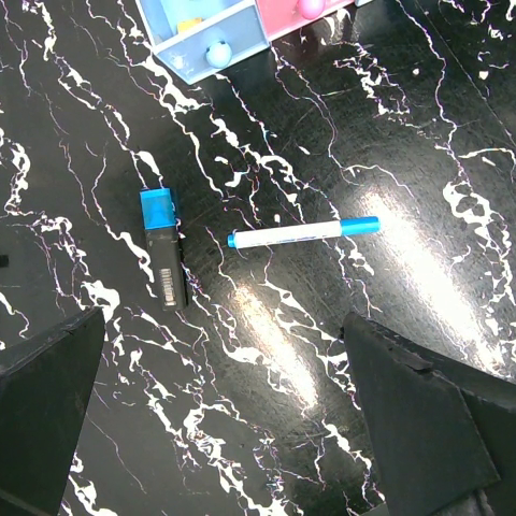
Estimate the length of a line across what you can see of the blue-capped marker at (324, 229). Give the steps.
Physical size ≈ 12.3 cm
Endpoints: (227, 241), (378, 223)
Apparent size = √((378 − 227)² + (241 − 223)²) = 152 px
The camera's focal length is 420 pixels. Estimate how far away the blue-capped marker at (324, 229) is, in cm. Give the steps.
Depth = focal length × physical size ÷ apparent size = 420 × 12.3 ÷ 152 = 34.0 cm
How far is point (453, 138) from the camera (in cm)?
32.3
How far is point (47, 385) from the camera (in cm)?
10.2
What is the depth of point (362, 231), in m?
0.338
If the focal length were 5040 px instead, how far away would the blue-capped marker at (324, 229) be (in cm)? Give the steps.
Depth = focal length × physical size ÷ apparent size = 5040 × 12.3 ÷ 152 = 407.8 cm
